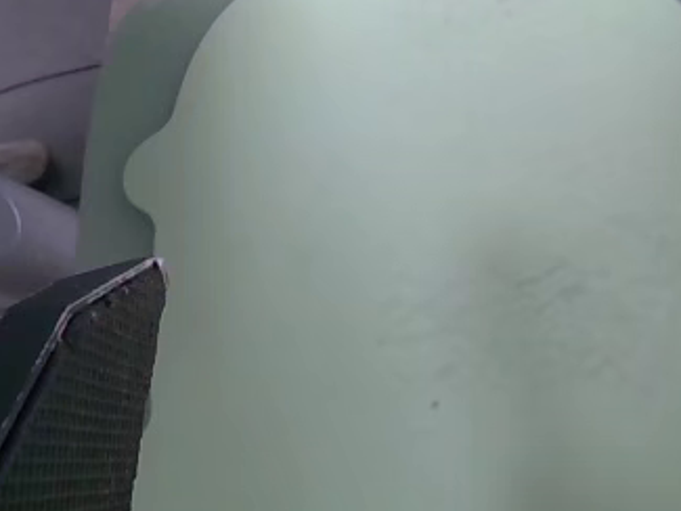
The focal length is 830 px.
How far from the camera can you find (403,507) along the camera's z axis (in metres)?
0.17

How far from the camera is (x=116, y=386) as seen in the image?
84mm

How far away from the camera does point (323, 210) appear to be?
0.22m

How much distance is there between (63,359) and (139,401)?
0.83 inches

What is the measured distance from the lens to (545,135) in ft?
0.74

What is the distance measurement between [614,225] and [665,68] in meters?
0.06

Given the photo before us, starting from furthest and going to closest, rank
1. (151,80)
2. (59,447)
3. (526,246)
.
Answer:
(151,80), (526,246), (59,447)

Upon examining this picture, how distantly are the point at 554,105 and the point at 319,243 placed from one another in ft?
0.26

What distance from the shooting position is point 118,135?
250mm

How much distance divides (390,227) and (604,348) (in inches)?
2.44

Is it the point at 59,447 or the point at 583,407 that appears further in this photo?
the point at 583,407

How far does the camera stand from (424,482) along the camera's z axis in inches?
6.83

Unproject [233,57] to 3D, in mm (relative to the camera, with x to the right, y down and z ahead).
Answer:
(-34, -63, 261)

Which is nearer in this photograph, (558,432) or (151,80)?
(558,432)

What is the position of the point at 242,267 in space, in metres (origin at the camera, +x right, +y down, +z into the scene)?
(-0.025, 0.003, 0.213)

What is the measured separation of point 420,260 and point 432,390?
3.6 cm

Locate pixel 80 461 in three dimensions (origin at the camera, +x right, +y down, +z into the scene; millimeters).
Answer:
(-23, 18, 74)

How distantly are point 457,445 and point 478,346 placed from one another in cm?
2.5

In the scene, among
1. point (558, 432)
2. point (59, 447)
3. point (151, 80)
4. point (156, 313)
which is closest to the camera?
point (59, 447)

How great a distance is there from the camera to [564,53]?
0.24 m

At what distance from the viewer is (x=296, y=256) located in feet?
0.70

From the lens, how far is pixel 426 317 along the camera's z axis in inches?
7.78

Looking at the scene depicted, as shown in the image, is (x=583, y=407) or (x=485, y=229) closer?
(x=583, y=407)
